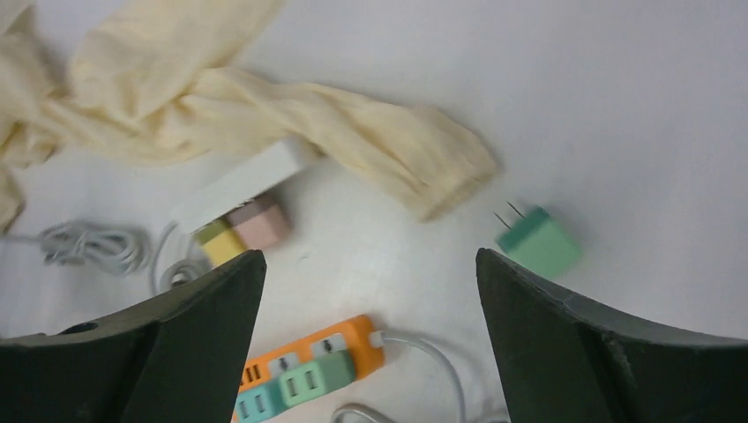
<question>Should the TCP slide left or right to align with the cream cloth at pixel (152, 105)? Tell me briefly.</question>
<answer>For alignment with the cream cloth at pixel (152, 105), the direction of travel is left.</answer>
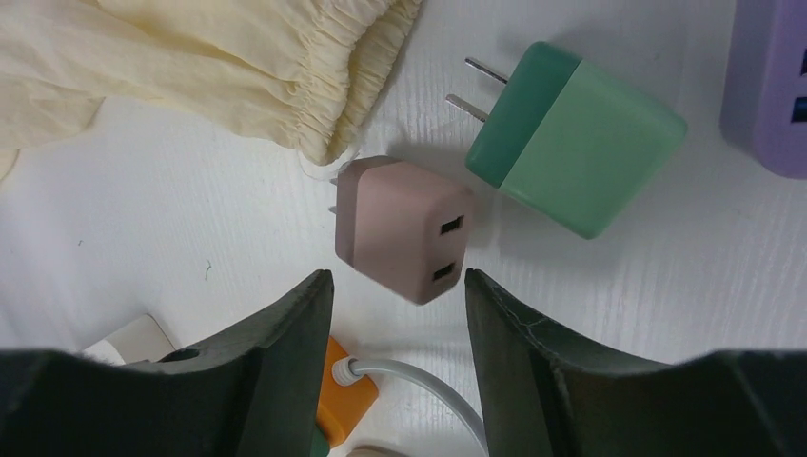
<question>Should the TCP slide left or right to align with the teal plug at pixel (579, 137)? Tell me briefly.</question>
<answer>For alignment with the teal plug at pixel (579, 137), the direction of travel is right.</answer>
